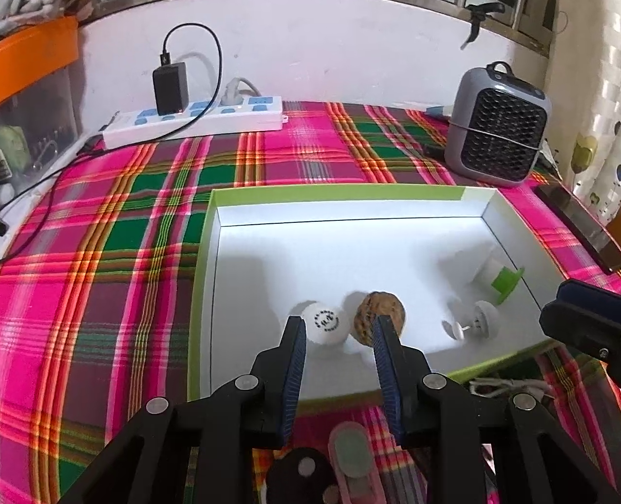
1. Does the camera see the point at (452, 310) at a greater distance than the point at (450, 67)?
No.
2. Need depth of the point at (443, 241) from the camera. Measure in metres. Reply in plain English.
The depth at the point at (443, 241) is 0.22 meters.
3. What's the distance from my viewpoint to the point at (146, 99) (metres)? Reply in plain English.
The point at (146, 99) appears at a camera distance of 0.39 meters.
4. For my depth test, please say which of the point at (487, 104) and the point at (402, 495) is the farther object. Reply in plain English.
Of the point at (487, 104) and the point at (402, 495), the one sitting further away is the point at (487, 104).
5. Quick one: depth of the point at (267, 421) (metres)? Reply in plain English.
The photo places the point at (267, 421) at a depth of 0.07 meters.
